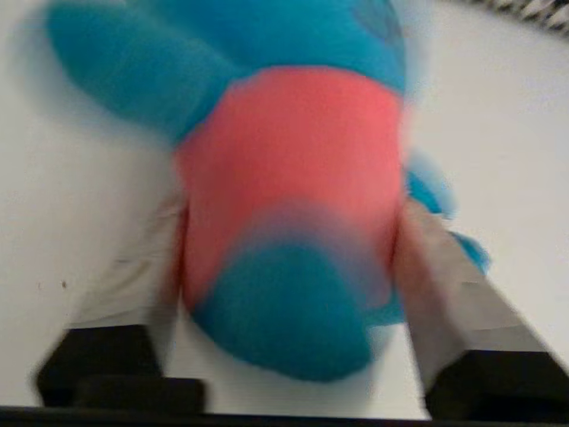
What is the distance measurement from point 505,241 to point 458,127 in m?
0.069

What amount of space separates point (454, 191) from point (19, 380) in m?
0.211

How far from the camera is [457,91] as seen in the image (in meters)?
0.244

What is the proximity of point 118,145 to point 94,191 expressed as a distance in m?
0.024

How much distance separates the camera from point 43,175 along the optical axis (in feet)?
0.479

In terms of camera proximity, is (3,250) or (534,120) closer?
(3,250)

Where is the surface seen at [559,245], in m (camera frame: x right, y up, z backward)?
(0.151, -0.018, -0.223)

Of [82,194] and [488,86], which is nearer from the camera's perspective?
[82,194]

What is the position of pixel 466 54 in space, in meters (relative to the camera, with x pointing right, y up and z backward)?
(0.117, 0.103, -0.260)

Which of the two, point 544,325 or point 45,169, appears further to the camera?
point 544,325

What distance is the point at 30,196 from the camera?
0.464ft

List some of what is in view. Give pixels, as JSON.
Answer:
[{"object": "teal-blue bear", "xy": [288, 177]}]

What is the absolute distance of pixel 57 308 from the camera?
0.131 metres

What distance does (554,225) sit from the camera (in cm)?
22.8

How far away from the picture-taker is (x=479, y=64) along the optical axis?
26.0 cm

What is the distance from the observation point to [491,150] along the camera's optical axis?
0.234 metres

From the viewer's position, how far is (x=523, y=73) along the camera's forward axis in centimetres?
27.0

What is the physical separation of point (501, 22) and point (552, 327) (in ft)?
0.686
